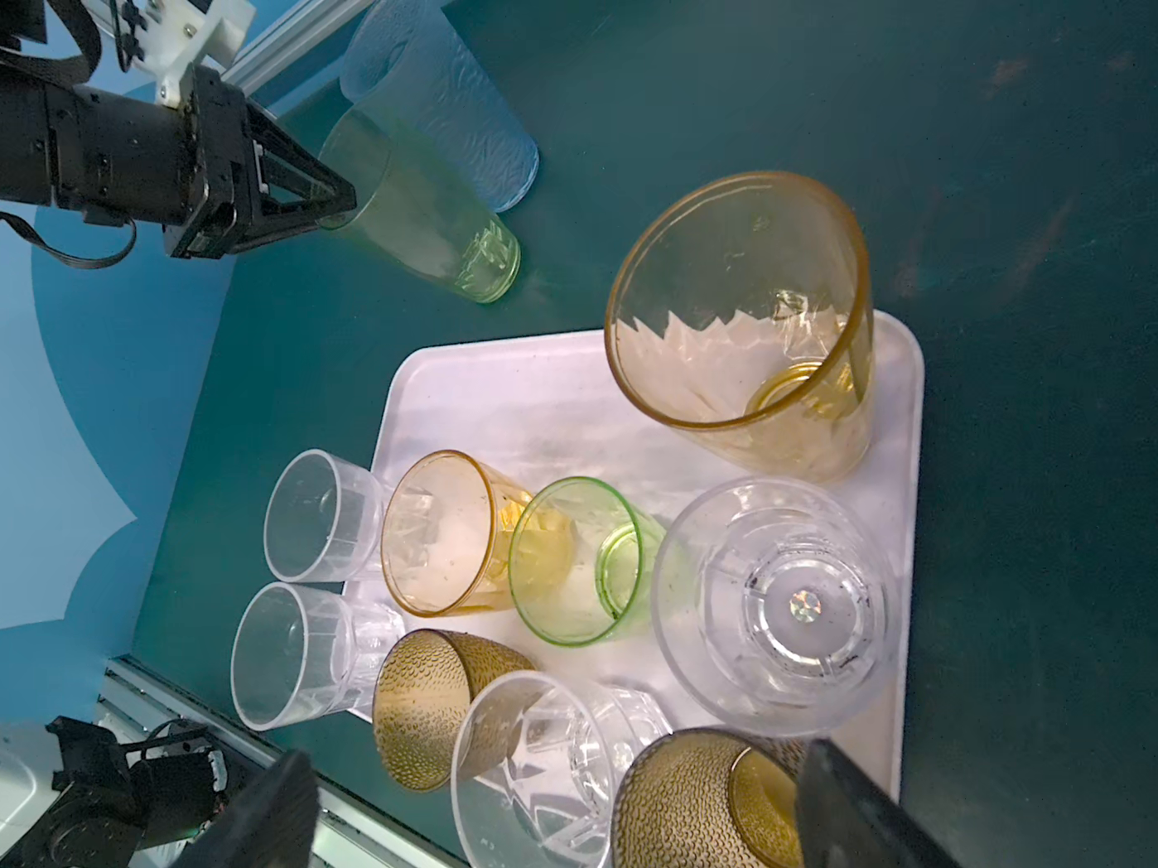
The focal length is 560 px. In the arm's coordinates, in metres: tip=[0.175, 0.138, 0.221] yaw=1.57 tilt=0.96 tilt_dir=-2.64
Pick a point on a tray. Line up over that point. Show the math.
Tray: at (519, 402)
Where the gripper would land: (749, 718)
Error right in the picture ≈ -0.163 m
Error up in the picture ≈ 0.187 m
Picture right, in the arm's axes = (cos(yaw), sin(yaw)) = (cos(1.57), sin(1.57)) = (0.001, 1.000)
Picture up, in the arm's axes = (-sin(yaw), cos(yaw)) = (-1.000, 0.001)
Move = error right × picture right + error up × picture up = -0.163 × (0.001, 1.000) + 0.187 × (-1.000, 0.001) = (-0.187, -0.163) m
New position = tip + move = (0.175, 0.138) + (-0.187, -0.163) = (-0.012, -0.025) m
Length of the move = √((-0.187)² + (-0.163)²) = 0.248 m
Already lined up (within 0.02 m)? 0.248 ≥ 0.02, so no
